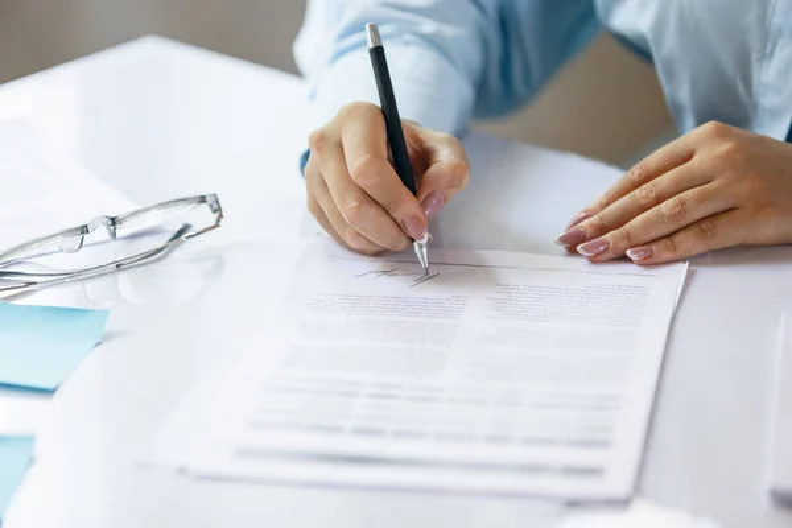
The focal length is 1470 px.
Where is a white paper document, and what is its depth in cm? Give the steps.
Pixel: (445, 375)
Edges: (184, 403), (659, 355)
Apparent size = √((659 - 184)² + (403 - 355)²) = 477 px
Real size ≈ 21.4 cm
Distance from the camera = focal length × real size / apparent size = 1470 × 21.4 / 477 = 65.9 cm
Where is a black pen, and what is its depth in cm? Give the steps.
Pixel: (392, 124)
Edges: (368, 24), (427, 272)
Apparent size = √((427 - 368)² + (272 - 24)²) = 255 px
Real size ≈ 13.2 cm
Distance from the camera = focal length × real size / apparent size = 1470 × 13.2 / 255 = 76.1 cm
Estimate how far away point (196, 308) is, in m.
0.73
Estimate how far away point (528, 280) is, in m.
0.73
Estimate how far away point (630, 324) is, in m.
0.69
